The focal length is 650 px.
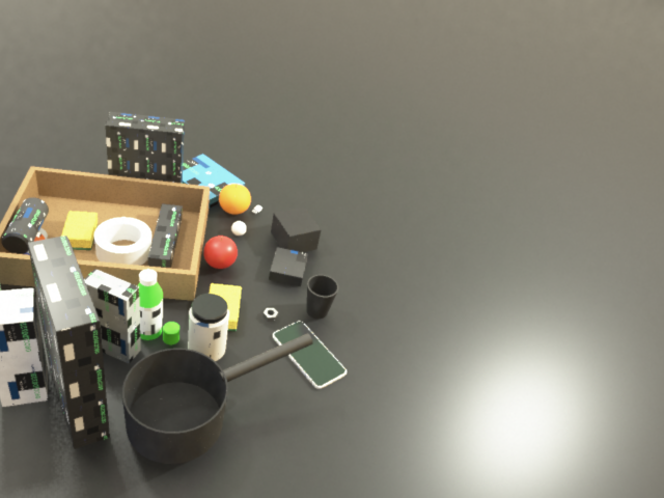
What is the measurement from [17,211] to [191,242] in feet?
1.204

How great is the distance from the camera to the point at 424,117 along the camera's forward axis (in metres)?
2.121

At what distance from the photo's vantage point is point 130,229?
1.421 m

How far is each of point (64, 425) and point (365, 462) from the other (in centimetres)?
51.7

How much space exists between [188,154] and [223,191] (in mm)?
257

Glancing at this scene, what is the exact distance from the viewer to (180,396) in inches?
45.74

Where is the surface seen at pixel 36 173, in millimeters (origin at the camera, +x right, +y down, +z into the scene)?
(-668, -170, 1460)

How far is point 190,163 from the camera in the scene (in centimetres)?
165.5

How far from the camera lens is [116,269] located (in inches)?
50.25

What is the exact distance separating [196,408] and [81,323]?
33.8cm

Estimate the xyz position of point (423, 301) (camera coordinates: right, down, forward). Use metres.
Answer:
(0.209, 0.119, 1.466)

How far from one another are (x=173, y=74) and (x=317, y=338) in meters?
1.137

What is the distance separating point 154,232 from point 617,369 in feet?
3.532

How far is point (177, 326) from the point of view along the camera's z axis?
4.080 feet

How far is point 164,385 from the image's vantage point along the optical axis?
3.851 ft

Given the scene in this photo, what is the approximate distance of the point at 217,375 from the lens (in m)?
1.128

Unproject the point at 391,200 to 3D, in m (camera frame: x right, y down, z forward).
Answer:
(0.161, -0.130, 1.737)

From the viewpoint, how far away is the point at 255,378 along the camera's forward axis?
4.023 ft
